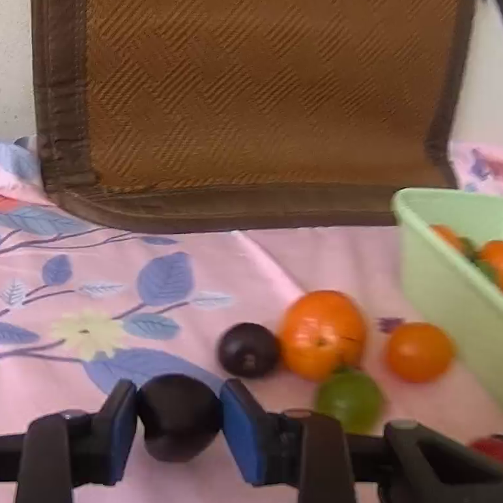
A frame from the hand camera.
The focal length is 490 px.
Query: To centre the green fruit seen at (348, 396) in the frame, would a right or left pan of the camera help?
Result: Right
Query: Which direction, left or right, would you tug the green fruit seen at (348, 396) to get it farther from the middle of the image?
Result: Right
